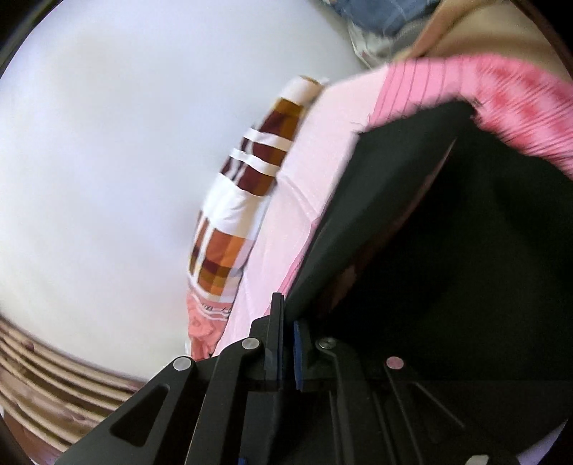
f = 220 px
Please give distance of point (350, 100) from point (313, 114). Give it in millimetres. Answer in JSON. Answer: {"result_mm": 118}
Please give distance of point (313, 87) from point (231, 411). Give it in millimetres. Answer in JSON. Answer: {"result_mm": 465}
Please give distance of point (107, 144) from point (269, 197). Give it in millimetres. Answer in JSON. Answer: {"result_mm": 466}
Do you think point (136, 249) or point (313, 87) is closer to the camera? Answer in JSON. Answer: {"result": "point (313, 87)"}
